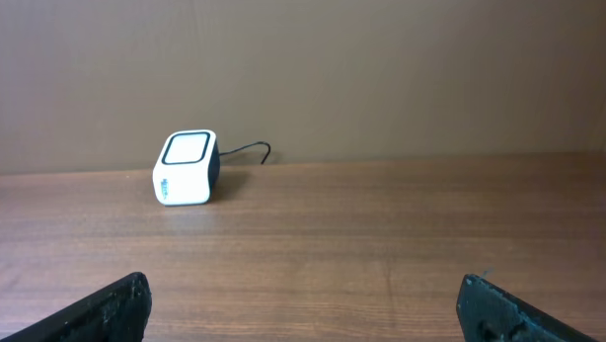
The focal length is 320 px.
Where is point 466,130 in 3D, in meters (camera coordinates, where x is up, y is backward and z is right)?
(0.076, -0.602, 0.309)

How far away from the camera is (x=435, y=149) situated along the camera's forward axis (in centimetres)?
62.1

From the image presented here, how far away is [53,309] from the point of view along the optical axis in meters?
0.336

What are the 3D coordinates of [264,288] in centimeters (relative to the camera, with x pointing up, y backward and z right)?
(-12.6, -34.4, -4.2)

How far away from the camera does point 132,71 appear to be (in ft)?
1.930

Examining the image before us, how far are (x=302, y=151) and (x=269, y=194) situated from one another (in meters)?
0.144

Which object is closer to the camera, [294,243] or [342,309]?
[342,309]

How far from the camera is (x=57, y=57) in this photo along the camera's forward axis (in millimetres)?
585

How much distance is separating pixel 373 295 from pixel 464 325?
0.821ft

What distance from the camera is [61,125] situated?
2.103 feet

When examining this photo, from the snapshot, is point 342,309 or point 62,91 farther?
point 62,91

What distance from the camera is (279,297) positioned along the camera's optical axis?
33.1 centimetres

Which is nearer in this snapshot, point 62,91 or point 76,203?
point 76,203

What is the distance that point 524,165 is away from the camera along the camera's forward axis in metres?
0.559

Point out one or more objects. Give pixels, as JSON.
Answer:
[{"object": "thin black cable", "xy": [261, 143]}]

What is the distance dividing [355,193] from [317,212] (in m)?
0.079

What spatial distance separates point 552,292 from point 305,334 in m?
0.247

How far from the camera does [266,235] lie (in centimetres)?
42.8
